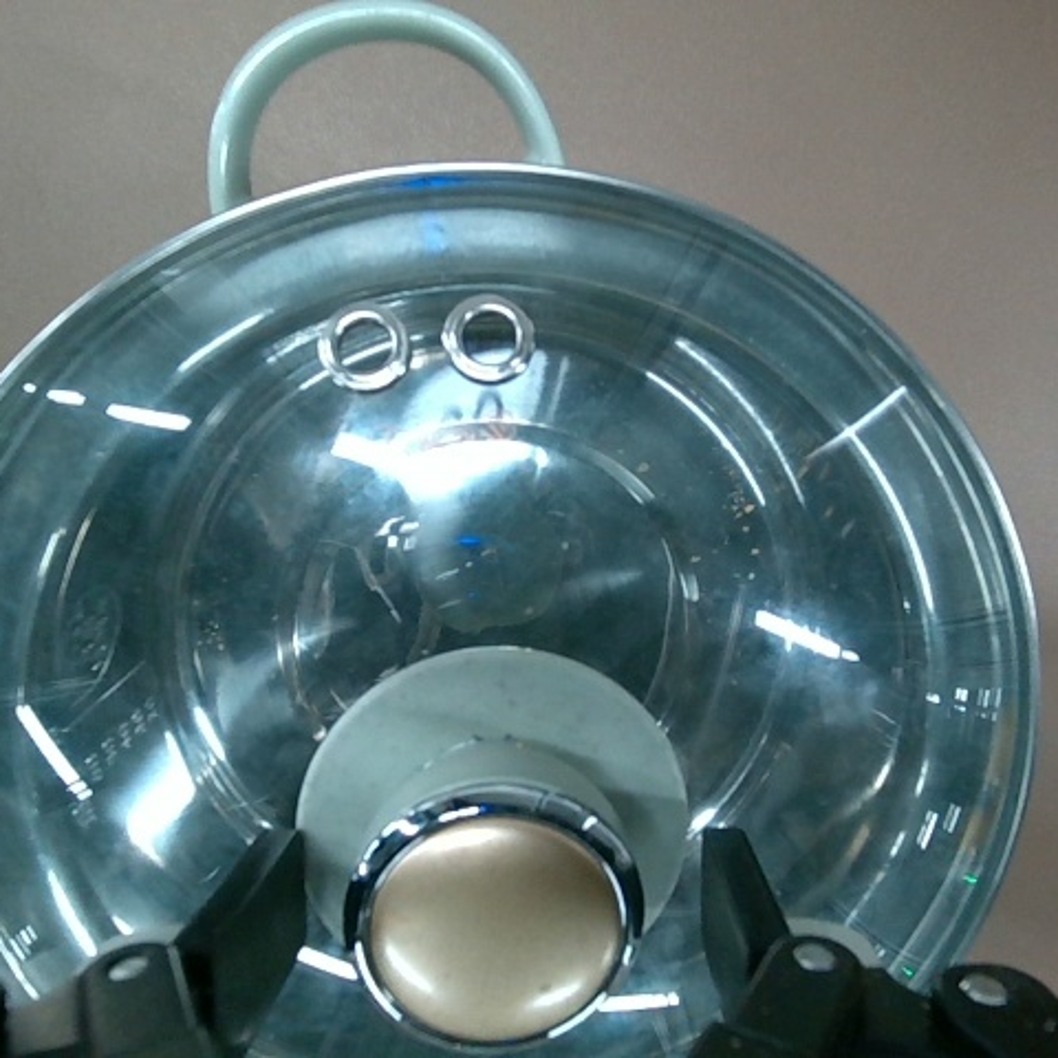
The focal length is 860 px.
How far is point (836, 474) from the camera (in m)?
0.186
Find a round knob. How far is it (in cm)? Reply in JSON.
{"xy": [492, 918], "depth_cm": 12.9}
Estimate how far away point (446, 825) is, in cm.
12.7
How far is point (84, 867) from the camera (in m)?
0.200
